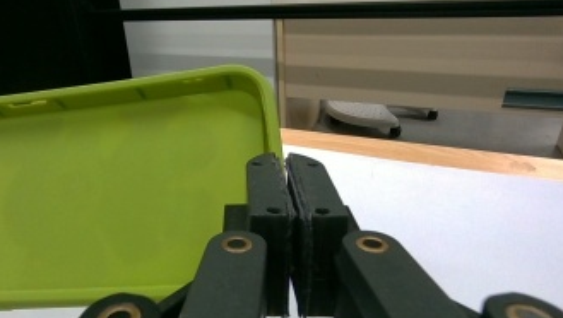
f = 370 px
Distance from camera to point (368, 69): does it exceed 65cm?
yep
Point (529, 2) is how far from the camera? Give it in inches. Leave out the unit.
35.5
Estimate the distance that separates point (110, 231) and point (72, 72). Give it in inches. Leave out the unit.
59.5
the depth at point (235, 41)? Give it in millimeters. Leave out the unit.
1506
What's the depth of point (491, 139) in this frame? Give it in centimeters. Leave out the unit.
188.7
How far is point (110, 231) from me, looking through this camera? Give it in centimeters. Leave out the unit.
15.0
